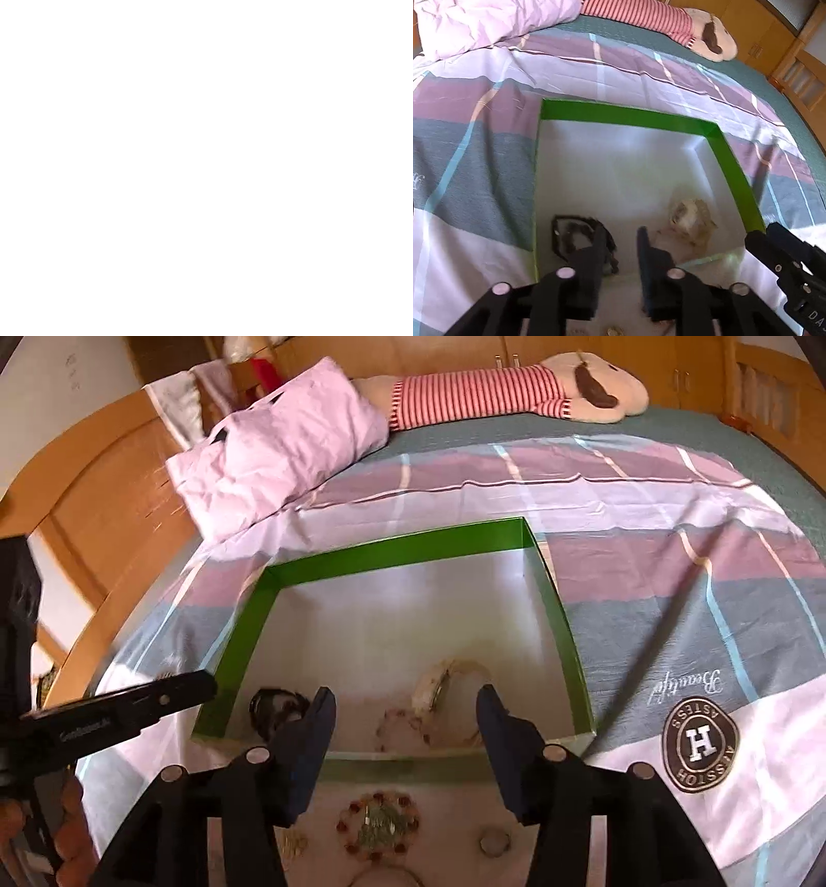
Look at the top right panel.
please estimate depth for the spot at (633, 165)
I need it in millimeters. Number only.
315
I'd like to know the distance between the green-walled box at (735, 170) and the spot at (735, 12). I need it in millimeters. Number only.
1267
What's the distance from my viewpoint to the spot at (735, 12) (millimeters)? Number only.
905
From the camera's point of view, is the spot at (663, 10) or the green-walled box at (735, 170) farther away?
spot at (663, 10)
